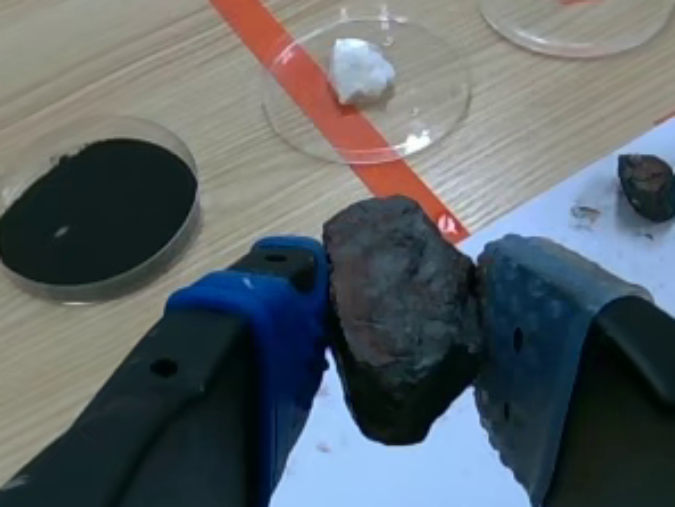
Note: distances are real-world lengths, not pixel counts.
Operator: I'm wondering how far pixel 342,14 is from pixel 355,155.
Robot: approx. 3.5 in
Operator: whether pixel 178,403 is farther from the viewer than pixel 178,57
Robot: no
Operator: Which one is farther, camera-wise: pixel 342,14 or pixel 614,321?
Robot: pixel 342,14
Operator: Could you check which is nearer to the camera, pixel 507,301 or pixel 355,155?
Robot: pixel 507,301
